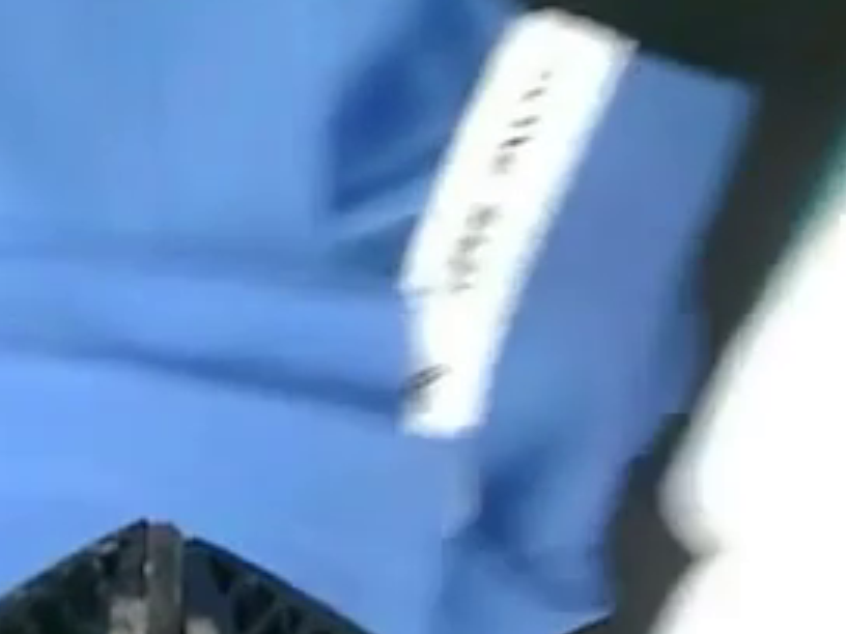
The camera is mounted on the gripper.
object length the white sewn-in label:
5.1 cm
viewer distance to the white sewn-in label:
16.3 cm
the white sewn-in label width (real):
1.4 cm
